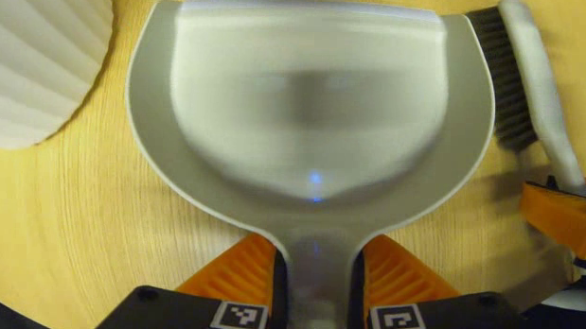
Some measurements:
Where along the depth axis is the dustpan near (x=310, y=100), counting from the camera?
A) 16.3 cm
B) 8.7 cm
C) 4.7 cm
A

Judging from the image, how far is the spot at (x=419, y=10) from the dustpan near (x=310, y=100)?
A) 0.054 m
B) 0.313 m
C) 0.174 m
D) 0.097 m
D

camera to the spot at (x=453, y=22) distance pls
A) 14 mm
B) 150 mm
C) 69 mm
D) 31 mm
B

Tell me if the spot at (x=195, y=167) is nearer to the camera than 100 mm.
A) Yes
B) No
B

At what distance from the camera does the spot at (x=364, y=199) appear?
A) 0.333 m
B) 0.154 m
B

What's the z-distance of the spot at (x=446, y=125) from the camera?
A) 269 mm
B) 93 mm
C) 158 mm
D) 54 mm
C

